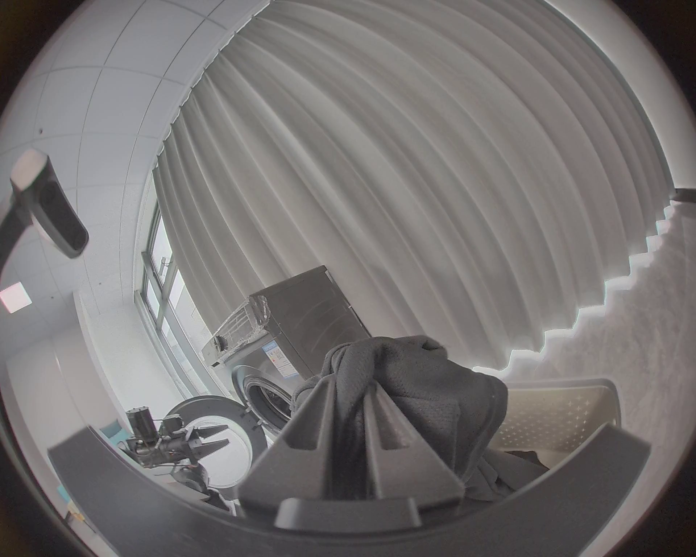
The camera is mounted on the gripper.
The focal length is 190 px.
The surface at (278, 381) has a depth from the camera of 49.2 centimeters.
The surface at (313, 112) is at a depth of 67.1 centimeters.
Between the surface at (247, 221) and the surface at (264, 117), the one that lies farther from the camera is the surface at (247, 221).
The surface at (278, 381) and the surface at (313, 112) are 106.8 centimeters apart.
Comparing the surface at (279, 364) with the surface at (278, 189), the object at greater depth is the surface at (278, 189).
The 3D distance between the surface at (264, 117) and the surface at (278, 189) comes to 44.9 centimeters.
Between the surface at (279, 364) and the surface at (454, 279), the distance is 65.0 centimeters.
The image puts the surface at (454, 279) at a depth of 64.7 centimeters.
